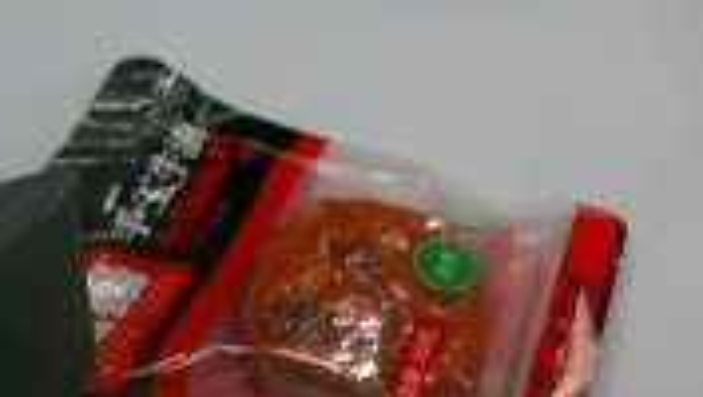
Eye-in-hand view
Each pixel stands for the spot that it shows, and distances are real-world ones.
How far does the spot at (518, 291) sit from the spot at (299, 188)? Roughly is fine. 0.07 m
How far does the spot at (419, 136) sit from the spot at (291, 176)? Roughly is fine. 0.05 m
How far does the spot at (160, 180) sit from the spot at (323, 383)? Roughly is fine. 0.09 m
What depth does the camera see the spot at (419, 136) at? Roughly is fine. 0.27 m
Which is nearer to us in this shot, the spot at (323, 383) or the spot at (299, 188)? the spot at (323, 383)
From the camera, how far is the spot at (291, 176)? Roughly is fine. 0.24 m
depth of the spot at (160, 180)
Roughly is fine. 0.25 m
